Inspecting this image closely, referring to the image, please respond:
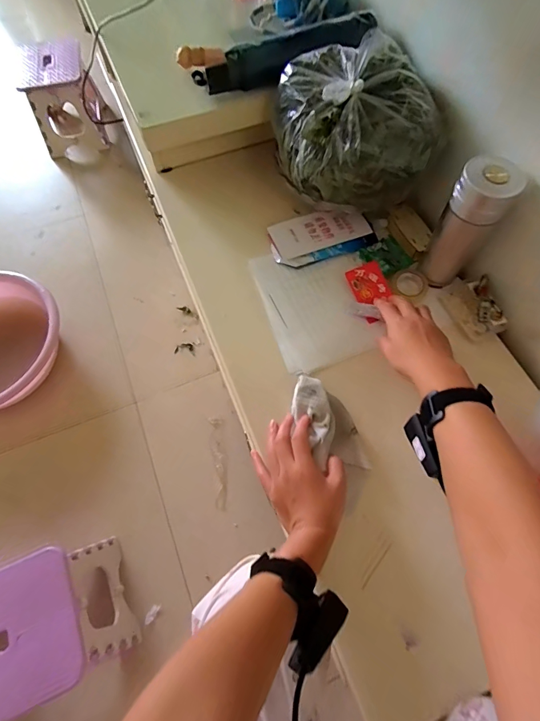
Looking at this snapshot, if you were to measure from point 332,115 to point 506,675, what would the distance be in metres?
0.574

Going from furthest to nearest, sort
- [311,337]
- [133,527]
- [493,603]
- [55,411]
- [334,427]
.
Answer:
[55,411], [133,527], [311,337], [334,427], [493,603]

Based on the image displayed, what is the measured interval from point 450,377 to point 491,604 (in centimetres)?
23.4

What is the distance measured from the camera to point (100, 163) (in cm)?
119.6

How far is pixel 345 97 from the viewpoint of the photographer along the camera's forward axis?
50.7 centimetres

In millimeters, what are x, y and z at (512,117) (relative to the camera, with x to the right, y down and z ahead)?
(303, -303, 473)

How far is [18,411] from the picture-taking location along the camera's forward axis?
835 mm

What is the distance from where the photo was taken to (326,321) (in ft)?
1.870

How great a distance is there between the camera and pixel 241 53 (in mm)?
544

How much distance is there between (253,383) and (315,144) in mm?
339

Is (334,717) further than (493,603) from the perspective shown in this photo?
Yes

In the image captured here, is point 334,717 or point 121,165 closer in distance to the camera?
point 334,717

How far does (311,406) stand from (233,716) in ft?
1.002

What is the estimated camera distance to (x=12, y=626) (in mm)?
506

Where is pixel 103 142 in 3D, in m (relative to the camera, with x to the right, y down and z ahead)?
(-0.523, -0.682, 1.185)

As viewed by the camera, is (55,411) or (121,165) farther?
(121,165)

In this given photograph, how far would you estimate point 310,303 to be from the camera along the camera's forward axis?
596mm

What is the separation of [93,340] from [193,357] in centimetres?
22.6

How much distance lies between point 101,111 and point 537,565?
61.42 inches

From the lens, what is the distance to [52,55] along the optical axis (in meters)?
1.044

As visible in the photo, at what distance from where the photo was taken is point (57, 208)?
108.8 cm

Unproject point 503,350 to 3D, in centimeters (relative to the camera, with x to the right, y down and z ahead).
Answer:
(34.2, -1.5, 55.3)

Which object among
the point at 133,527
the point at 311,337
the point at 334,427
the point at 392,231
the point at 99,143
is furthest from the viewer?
the point at 99,143
